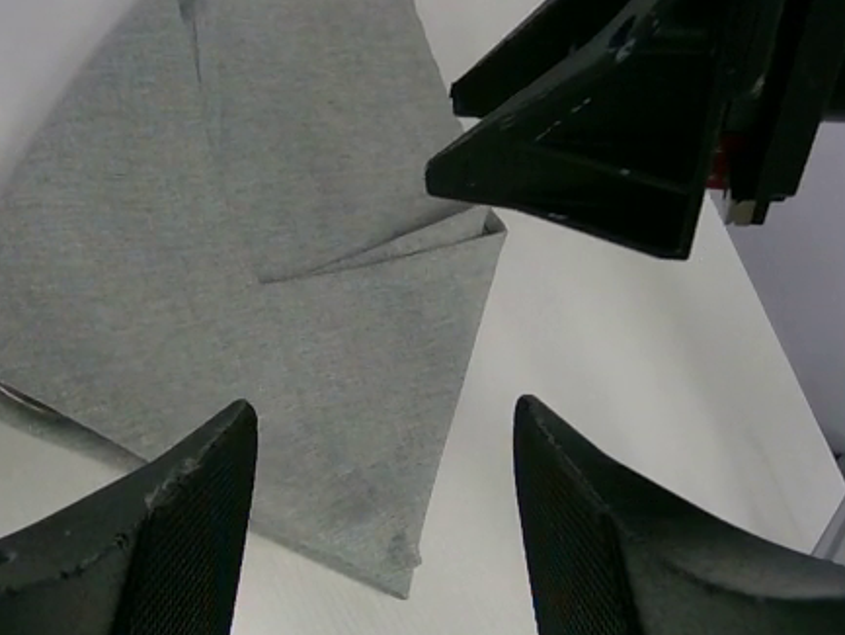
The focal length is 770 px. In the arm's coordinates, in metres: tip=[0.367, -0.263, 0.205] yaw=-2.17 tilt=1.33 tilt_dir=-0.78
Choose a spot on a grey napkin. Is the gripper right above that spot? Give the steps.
Grey napkin: pixel (215, 229)
Where the gripper would land: (91, 516)
Error right in the image ≈ 0.037 m
Error up in the image ≈ 0.135 m
Image right, in the arm's axes = (cos(yaw), sin(yaw)) = (cos(-2.17), sin(-2.17)) = (-0.564, -0.826)
Image up, in the arm's axes = (-sin(yaw), cos(yaw)) = (0.826, -0.564)
Move = error right × image right + error up × image up = 0.037 × (-0.564, -0.826) + 0.135 × (0.826, -0.564) = (0.091, -0.107) m
Goal = tip + move = (0.367, -0.263) + (0.091, -0.107) = (0.458, -0.370) m
Distance to move = √(0.091² + (-0.107)²) = 0.140 m
Lined up (within 0.02 m)? 0.140 ≥ 0.02, so no
